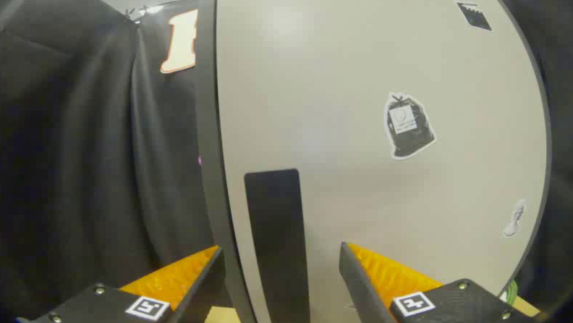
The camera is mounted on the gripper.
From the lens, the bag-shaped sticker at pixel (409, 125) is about 16 centimetres away.
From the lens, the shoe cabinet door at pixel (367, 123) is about 16 centimetres away.
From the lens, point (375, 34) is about 15 centimetres away.
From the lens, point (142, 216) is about 72 centimetres away.
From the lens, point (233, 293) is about 17 centimetres away.
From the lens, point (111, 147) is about 65 centimetres away.
